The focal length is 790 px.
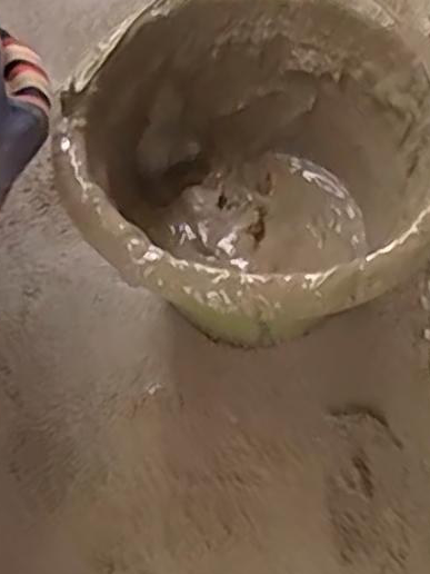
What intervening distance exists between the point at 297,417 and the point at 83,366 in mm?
158

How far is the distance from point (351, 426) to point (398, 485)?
0.161 ft

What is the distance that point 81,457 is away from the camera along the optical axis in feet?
1.78

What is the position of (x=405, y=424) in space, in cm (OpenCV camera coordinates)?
(13.2, 9.5, 54.7)

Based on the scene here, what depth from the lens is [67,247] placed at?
626mm

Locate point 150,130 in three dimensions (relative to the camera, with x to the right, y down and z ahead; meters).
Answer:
(-0.046, -0.111, 0.561)

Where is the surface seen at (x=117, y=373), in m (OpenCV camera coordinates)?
(-0.071, 0.062, 0.572)

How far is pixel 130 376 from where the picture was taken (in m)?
0.57

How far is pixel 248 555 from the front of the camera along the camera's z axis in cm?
50.8

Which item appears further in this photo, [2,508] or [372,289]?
[2,508]

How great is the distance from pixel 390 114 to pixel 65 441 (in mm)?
317

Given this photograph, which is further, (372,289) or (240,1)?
(240,1)

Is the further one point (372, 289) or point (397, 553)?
point (397, 553)

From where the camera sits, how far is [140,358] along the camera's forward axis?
1.889 ft

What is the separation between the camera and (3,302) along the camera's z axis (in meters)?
0.60

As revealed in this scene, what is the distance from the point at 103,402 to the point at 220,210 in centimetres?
15.9

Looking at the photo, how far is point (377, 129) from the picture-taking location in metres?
0.55

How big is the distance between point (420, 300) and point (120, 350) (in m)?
0.23

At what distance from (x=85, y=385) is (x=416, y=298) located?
25.5 cm

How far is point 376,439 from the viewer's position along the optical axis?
54.2cm

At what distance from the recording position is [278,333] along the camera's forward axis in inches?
22.46
